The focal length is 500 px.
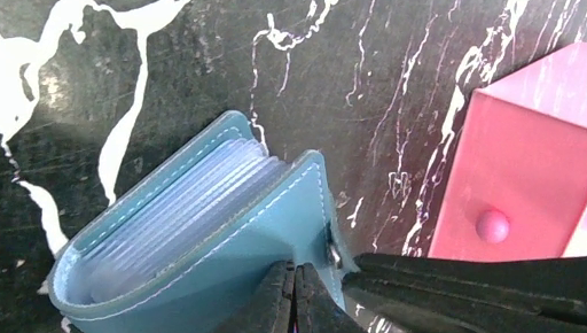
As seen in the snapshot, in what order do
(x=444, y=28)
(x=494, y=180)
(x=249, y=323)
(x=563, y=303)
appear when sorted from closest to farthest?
1. (x=249, y=323)
2. (x=563, y=303)
3. (x=444, y=28)
4. (x=494, y=180)

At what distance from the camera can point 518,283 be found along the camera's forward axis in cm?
12.9

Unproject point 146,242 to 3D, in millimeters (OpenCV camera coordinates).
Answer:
(-37, 19, 123)

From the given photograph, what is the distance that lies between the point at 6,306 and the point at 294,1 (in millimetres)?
110

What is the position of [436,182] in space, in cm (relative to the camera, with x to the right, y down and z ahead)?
(8.4, 0.9, 29.2)

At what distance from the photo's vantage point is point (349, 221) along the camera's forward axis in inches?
8.96

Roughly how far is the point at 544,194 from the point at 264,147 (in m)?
0.177

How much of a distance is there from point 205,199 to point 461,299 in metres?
0.076

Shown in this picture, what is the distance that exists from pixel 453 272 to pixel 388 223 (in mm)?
125

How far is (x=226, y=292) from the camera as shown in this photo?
128 millimetres

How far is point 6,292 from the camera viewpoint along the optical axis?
0.114 meters

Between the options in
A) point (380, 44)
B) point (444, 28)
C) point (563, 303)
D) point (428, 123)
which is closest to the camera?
point (563, 303)

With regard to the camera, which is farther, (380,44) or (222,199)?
(380,44)

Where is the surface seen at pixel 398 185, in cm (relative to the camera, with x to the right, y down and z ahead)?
(5.4, 1.0, 25.4)

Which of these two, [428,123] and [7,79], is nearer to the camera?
[7,79]

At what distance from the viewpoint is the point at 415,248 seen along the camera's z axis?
12.28 inches

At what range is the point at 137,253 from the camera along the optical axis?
0.122m

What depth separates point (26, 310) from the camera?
119 millimetres

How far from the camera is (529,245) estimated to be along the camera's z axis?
0.280m

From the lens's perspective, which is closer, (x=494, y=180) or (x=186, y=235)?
(x=186, y=235)

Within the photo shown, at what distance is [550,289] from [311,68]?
0.317 feet

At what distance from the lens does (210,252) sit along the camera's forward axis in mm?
119
